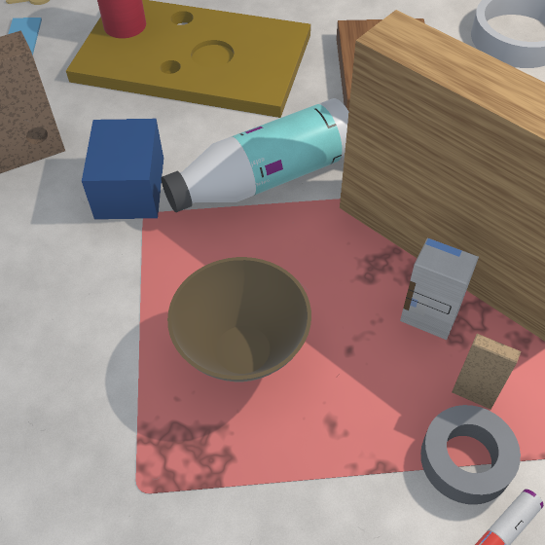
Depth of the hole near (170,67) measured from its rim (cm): 1.1 cm
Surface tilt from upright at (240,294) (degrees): 30°
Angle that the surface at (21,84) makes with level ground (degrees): 90°
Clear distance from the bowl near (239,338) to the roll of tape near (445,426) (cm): 9.5 cm
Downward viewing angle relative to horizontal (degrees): 55°
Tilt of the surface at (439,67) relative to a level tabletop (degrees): 0°
